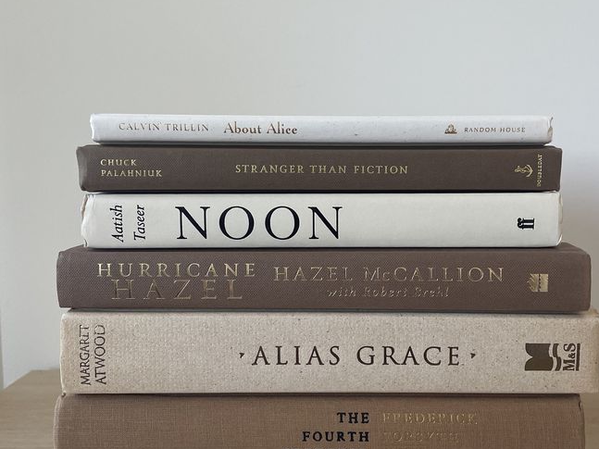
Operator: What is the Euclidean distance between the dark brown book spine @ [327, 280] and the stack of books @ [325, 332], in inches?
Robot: 0.9 in
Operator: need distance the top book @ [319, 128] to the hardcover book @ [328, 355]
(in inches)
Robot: 4.1 in
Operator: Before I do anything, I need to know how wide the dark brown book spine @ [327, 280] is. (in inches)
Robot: 1.0 in
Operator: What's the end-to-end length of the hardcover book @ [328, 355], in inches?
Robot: 9.4 in
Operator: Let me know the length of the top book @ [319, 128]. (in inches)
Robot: 8.3 in
